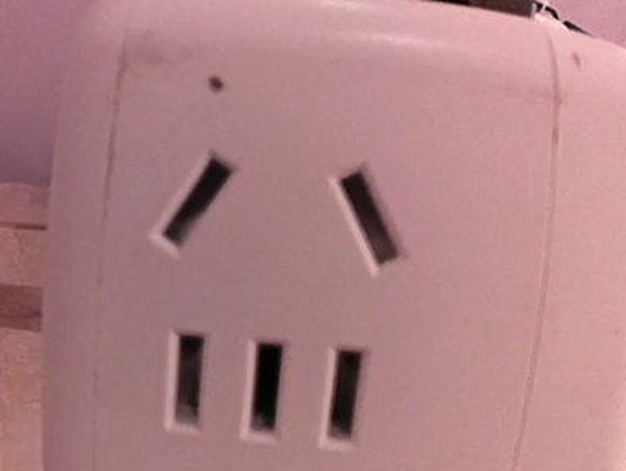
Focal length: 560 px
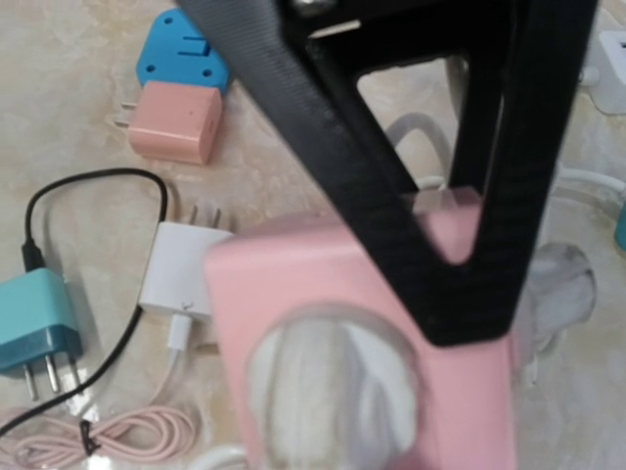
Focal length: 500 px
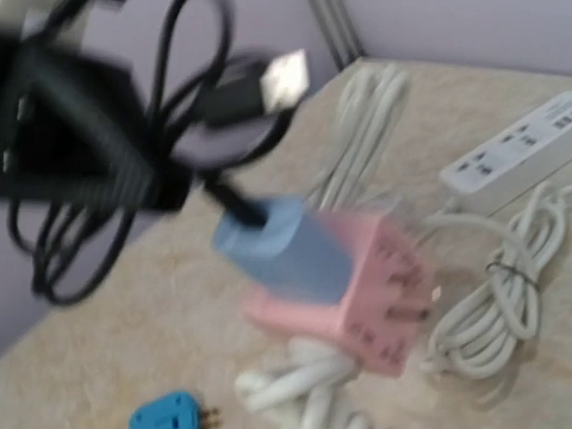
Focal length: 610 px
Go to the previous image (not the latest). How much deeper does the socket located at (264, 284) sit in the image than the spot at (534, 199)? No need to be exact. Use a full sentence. The depth gap between the spot at (534, 199) and the farther socket located at (264, 284) is 2cm.
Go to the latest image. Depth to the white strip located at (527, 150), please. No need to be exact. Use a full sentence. Seen from the camera, the white strip located at (527, 150) lies at a depth of 49cm.
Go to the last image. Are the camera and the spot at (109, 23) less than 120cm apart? yes
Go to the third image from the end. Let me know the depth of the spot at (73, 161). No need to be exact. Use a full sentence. The distance from the camera to the spot at (73, 161) is 5cm.
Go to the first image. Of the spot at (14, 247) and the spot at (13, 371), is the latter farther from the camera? no
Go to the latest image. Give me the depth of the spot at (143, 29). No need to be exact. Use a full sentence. The distance between the camera and the spot at (143, 29) comes out to 70cm.
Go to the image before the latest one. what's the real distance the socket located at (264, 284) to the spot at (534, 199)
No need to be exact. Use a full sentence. From the socket located at (264, 284) to the spot at (534, 199) it is 5cm.
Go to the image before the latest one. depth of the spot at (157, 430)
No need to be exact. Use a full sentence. Looking through the camera, the spot at (157, 430) is about 22cm away.
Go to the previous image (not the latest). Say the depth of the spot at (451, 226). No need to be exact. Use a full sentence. From where the picture was taken, the spot at (451, 226) is about 9cm away.
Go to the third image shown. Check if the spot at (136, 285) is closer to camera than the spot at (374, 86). no
